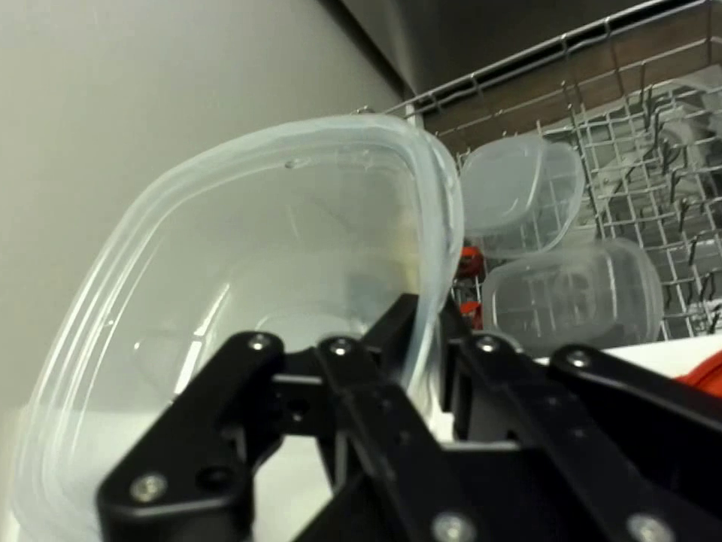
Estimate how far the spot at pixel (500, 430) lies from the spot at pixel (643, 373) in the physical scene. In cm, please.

The Euclidean distance from the spot at pixel (643, 373) to the spot at pixel (500, 430) measures 3.6 centimeters.

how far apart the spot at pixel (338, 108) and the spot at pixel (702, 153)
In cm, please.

The segment joining the spot at pixel (338, 108) and the spot at pixel (702, 153) has a length of 69.9 centimeters.

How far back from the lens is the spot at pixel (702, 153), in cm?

The spot at pixel (702, 153) appears at a camera distance of 74.6 centimeters.

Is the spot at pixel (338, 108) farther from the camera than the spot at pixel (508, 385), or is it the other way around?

Given the spot at pixel (338, 108) and the spot at pixel (508, 385), the farther one from the lens is the spot at pixel (338, 108).

